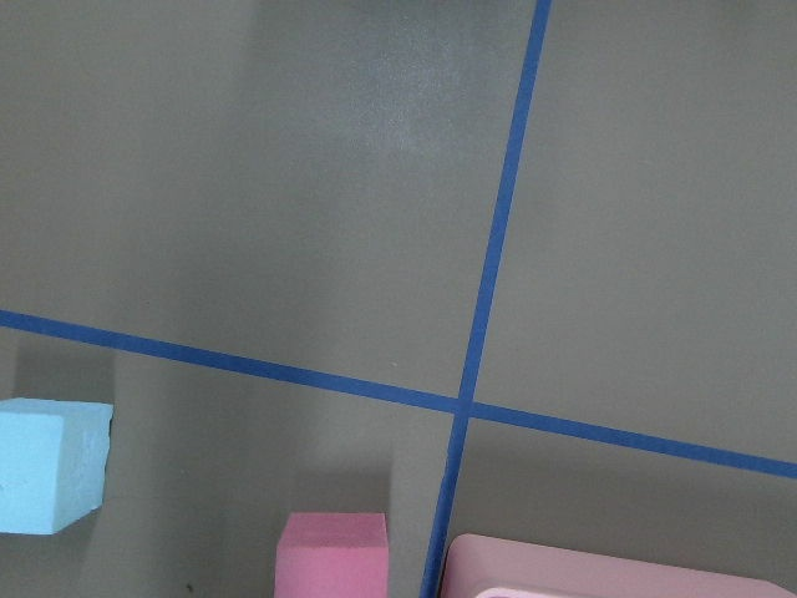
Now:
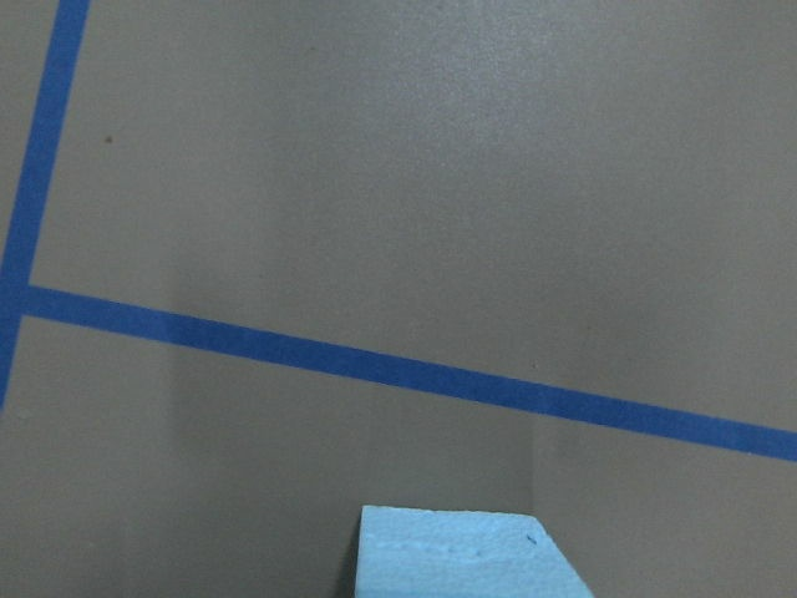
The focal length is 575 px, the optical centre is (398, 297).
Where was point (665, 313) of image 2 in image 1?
[193, 296]
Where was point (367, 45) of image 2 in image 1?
[33, 152]
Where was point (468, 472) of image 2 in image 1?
[80, 381]
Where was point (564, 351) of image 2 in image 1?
[136, 316]
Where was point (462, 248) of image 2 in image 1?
[81, 260]
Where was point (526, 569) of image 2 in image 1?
[54, 411]
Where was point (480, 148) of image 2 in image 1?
[92, 207]
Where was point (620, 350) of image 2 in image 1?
[167, 316]
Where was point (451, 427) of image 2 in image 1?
[71, 357]
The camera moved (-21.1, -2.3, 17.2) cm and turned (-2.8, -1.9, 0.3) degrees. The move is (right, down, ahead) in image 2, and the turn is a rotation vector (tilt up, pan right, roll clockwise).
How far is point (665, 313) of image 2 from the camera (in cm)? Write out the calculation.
Match in image 1: (193, 296)
Lens distortion: small
Without the rotation = (193, 296) rotated by (2.8, 1.9, -0.3) degrees = (214, 269)
Disparity in x = 214 - 665 = -451 px
Pixels from centre = 214 - 398 = -184 px
Depth = (focal length × move right - pixels from centre × move ahead) / disparity = (575 × (-21.1) - (-184) × 17.2) / (-451) = (-12132.5 - (-3164.8)) / (-451) = -8967.7 / (-451) = 19.9 cm
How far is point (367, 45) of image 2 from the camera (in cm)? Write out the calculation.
Match in image 1: (33, 152)
Lens distortion: small
Without the rotation = (33, 152) rotated by (2.8, 1.9, -0.3) degrees = (54, 127)
Disparity in x = 54 - 367 = -313 px
Pixels from centre = 54 - 398 = -344 px
Depth = (focal length × move right - pixels from centre × move ahead) / disparity = (575 × (-21.1) - (-344) × 17.2) / (-313) = (-12132.5 - (-5916.8)) / (-313) = -6215.7 / (-313) = 19.9 cm
